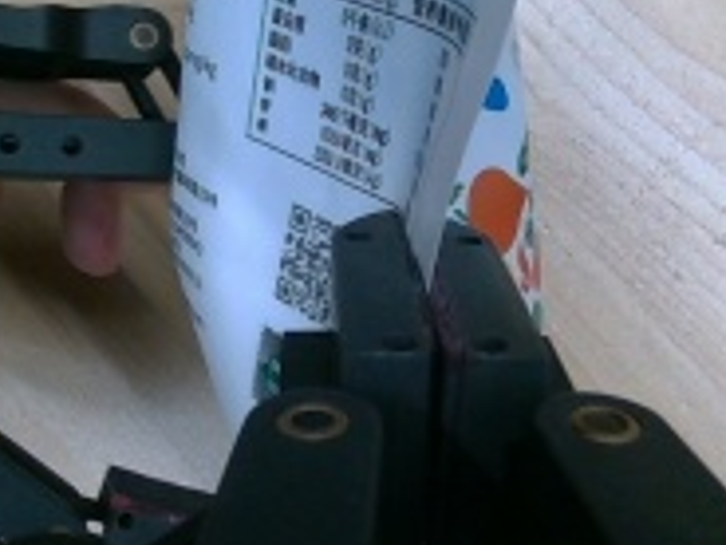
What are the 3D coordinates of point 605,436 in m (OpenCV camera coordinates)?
(0.020, 0.014, 0.073)

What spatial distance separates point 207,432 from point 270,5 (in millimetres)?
152

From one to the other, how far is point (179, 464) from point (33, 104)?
0.412 ft

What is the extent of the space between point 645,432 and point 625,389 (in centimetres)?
18.6

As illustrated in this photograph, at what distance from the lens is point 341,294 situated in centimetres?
9.2

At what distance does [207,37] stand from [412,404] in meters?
0.078

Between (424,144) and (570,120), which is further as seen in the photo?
(570,120)

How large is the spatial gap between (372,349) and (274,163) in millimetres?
60

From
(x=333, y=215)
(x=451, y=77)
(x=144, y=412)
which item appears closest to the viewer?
(x=451, y=77)

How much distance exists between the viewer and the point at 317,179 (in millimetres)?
129

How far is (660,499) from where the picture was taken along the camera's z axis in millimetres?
64

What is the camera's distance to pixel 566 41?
0.252 m

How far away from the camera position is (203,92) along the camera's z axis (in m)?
0.138

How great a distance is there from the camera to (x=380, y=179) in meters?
0.123

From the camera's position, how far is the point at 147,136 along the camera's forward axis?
0.482ft

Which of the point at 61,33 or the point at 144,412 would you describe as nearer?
the point at 61,33

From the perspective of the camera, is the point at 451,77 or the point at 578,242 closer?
the point at 451,77

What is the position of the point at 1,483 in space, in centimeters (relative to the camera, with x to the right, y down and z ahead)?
(-6.0, 3.5, 14.1)

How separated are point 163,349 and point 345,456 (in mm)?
187

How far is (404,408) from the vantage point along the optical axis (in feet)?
0.267

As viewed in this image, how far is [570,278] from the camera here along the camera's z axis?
0.822 feet

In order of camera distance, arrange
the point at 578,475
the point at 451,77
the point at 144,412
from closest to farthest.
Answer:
the point at 578,475 → the point at 451,77 → the point at 144,412

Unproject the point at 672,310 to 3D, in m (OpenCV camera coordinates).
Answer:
(0.089, 0.011, 0.251)
